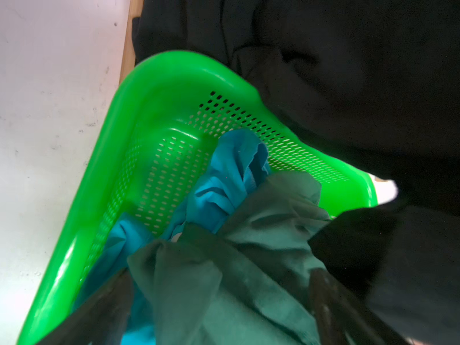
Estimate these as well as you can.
- In the picture, is the dark green t-shirt at (240, 254) further left or further right than the green basket at (151, 98)?
- Right.
- Horizontally in the photo, is the path from the turquoise t-shirt at (225, 182) to the green basket at (151, 98) to the right or to the left?
- Left.
- Would 2.2 cm of travel straight ahead put the fingertips short of the dark green t-shirt at (240, 254)? Answer yes or no.
- Yes.
- In this photo, which way must the dark green t-shirt at (240, 254) travel vertically to reach the turquoise t-shirt at (225, 182): up or down?
- Up.
